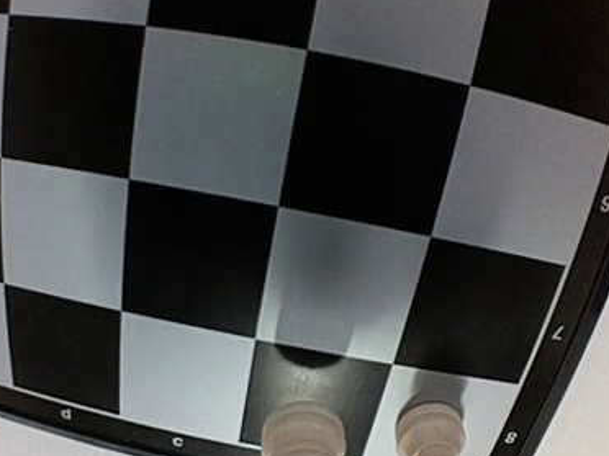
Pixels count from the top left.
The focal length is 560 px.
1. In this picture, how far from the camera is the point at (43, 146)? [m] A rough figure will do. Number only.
0.11
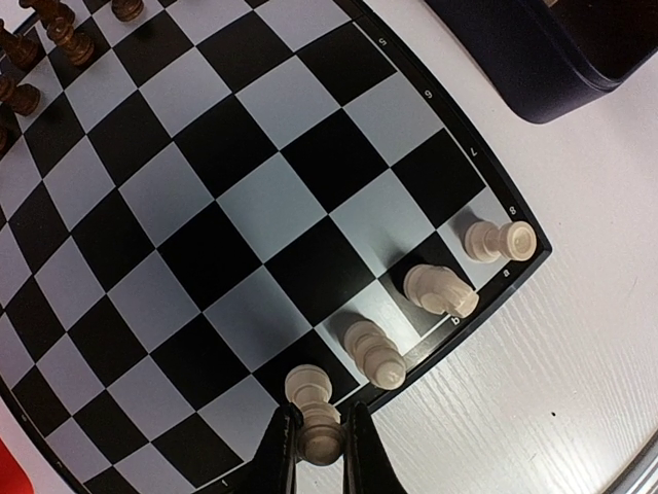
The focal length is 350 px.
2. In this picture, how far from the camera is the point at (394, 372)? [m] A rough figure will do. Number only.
0.09
